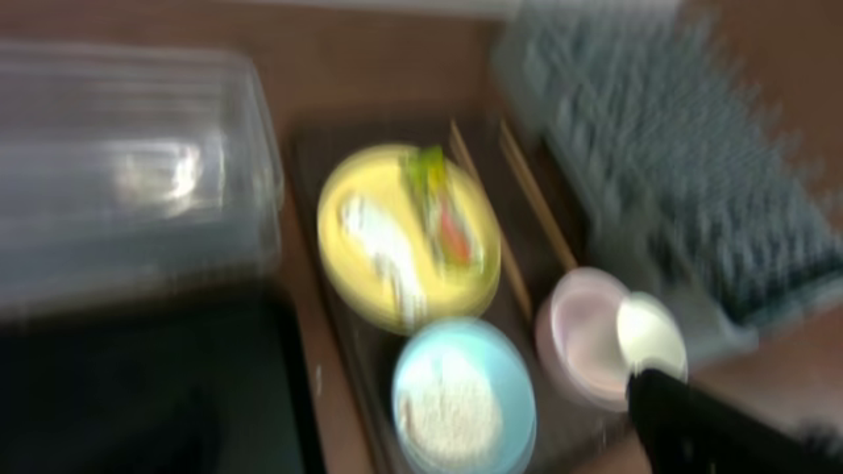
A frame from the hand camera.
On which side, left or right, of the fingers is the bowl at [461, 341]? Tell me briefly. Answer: Right, that's it.
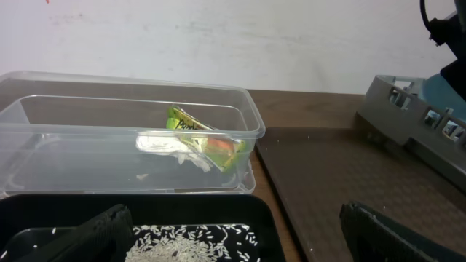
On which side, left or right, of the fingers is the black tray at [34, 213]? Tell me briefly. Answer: Left, that's it.
